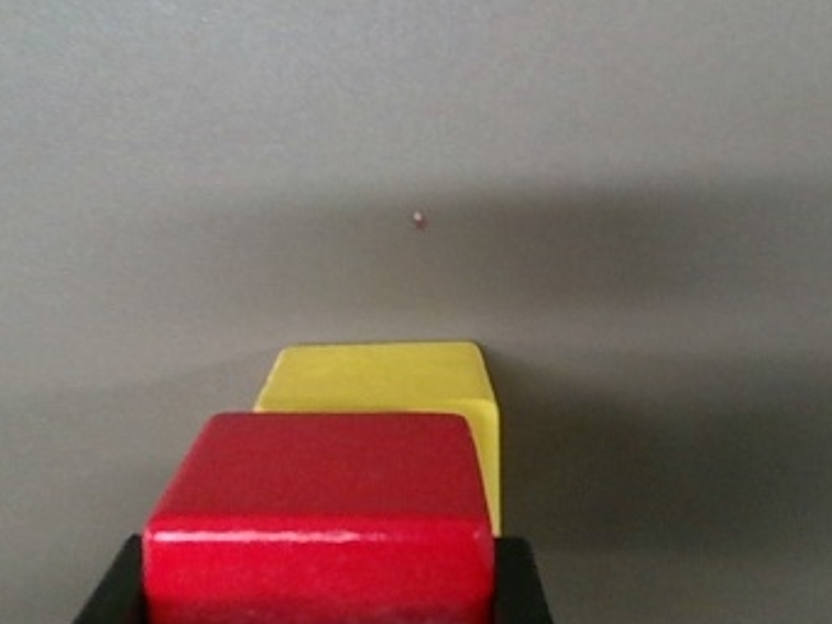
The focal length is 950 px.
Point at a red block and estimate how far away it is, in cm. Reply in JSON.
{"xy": [319, 573], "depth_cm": 13.4}
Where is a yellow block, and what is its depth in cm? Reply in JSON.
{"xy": [439, 375], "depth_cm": 21.0}
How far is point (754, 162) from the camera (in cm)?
23.1
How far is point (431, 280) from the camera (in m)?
0.24
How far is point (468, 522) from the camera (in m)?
0.14
